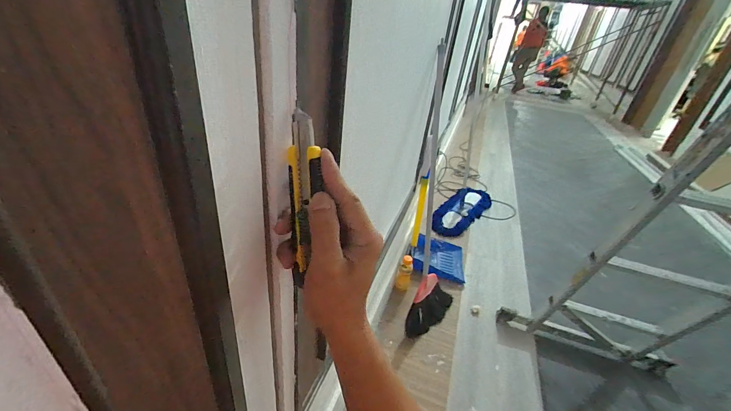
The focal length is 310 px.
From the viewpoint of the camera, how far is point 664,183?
748 millimetres

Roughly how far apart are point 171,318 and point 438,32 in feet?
3.03

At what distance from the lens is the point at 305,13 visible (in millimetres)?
275

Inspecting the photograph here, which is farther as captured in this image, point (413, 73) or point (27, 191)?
point (413, 73)

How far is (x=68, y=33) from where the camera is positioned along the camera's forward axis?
0.377 feet

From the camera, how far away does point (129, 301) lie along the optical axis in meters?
0.17

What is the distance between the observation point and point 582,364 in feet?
4.24

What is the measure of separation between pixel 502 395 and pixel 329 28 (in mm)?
1264

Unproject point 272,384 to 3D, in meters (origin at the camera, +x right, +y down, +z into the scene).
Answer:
(-0.120, 0.232, 0.406)

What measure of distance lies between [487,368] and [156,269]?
4.289 ft

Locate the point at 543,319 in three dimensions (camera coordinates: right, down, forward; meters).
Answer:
(0.749, 0.482, 1.324)

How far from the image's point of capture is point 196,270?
21.1cm

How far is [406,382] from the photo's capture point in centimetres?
107.7

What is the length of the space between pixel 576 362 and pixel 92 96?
5.545 feet

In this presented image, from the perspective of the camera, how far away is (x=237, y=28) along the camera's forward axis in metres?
0.19

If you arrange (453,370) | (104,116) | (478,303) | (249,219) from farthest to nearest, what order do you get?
(478,303)
(453,370)
(249,219)
(104,116)

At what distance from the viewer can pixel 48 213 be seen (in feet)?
0.40

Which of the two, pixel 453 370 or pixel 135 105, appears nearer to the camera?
pixel 135 105

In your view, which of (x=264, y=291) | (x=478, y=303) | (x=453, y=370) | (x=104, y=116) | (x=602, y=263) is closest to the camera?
(x=104, y=116)

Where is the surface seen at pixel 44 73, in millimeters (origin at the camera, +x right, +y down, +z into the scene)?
(-114, -47, 112)

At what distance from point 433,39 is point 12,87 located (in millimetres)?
878

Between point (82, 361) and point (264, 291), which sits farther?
point (264, 291)

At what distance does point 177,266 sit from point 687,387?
1.68 m
